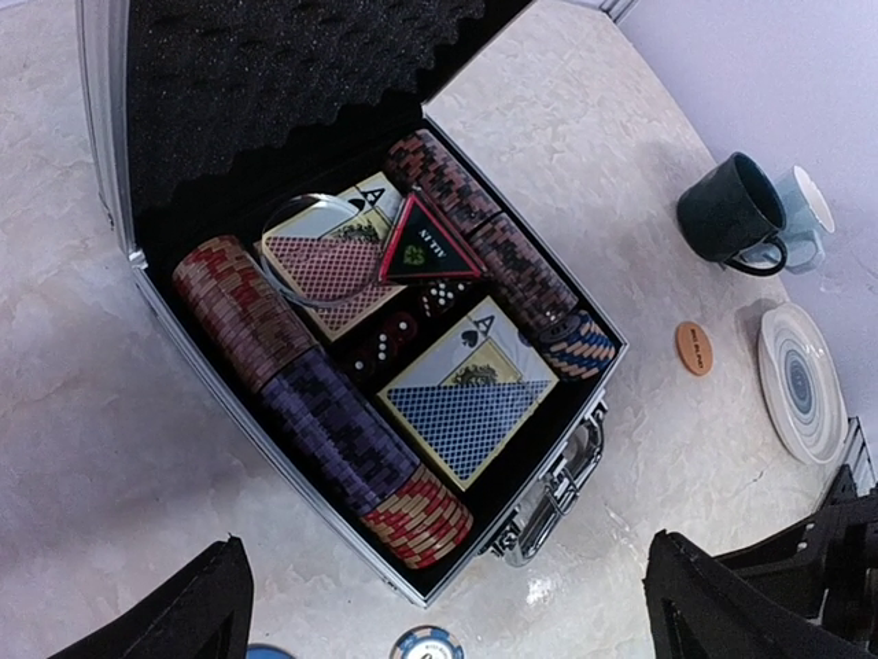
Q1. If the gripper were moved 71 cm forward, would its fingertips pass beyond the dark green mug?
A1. yes

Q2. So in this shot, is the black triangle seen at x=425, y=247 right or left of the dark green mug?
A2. left

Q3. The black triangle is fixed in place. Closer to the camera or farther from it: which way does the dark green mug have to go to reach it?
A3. closer

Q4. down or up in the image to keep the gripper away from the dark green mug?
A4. down

